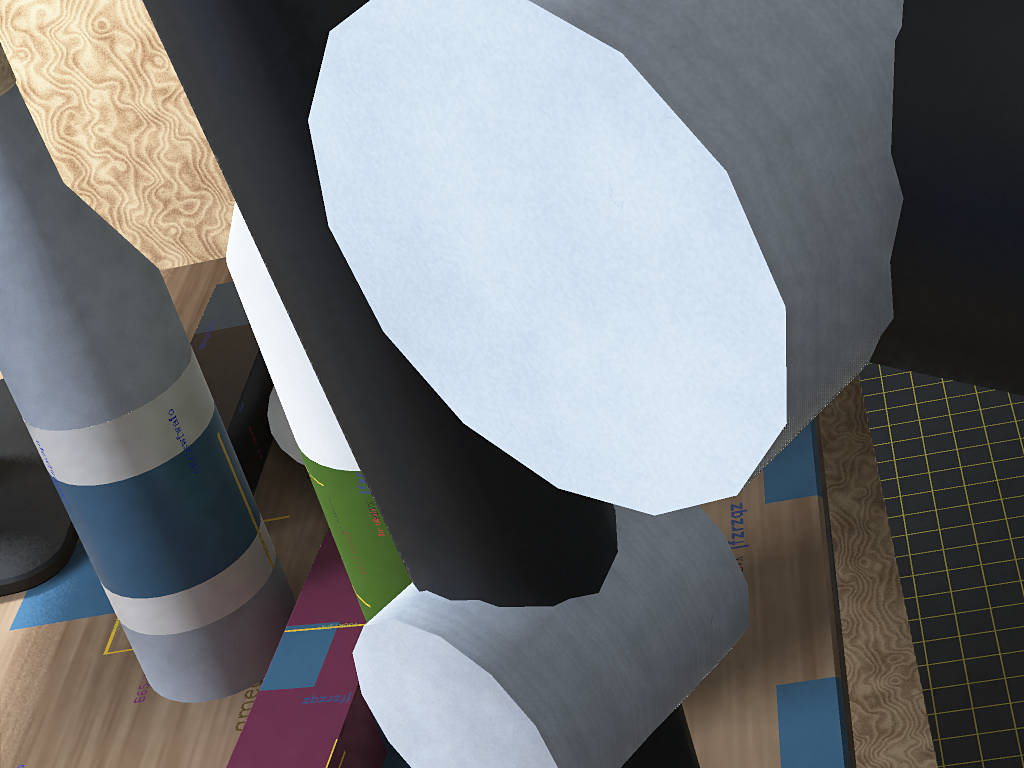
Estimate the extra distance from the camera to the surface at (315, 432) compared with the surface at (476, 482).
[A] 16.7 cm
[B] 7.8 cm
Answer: [A] 16.7 cm
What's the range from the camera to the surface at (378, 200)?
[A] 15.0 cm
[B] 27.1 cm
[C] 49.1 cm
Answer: [B] 27.1 cm
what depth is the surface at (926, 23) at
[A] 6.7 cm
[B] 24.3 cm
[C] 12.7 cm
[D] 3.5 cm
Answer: [B] 24.3 cm
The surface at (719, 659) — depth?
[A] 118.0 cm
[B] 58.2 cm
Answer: [B] 58.2 cm
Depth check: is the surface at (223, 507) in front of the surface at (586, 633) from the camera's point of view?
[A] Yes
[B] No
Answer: [B] No
